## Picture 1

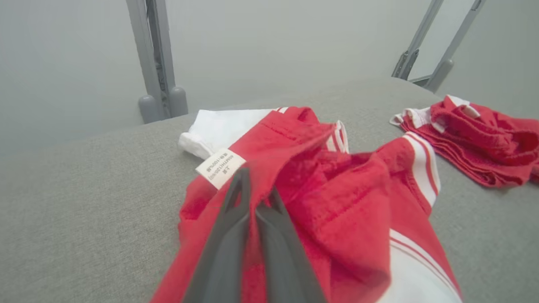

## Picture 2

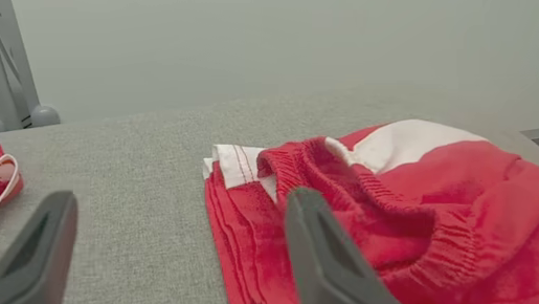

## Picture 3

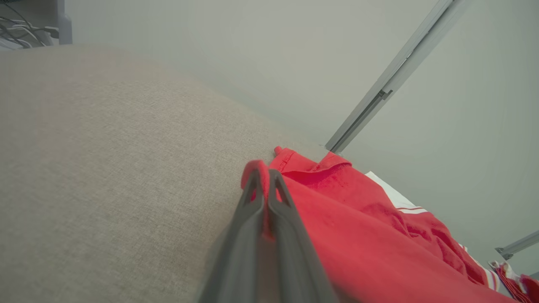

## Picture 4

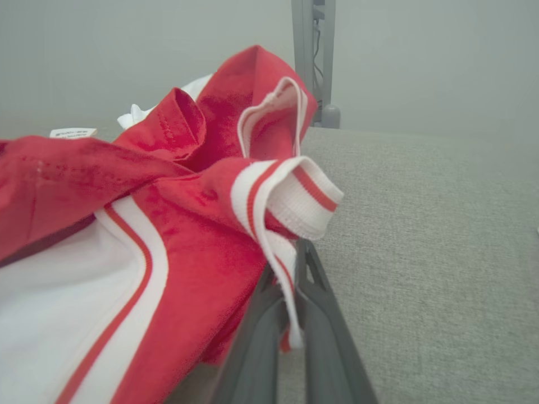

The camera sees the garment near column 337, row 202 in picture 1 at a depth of 128 mm.
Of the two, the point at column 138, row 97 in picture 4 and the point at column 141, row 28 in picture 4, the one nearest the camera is the point at column 141, row 28 in picture 4.
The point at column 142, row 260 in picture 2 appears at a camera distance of 253 mm.
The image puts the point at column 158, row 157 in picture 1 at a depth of 248 mm.
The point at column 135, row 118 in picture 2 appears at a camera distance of 407 mm.
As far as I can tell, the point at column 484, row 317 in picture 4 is 131 mm from the camera.
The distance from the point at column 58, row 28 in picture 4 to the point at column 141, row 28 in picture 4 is 204 mm.
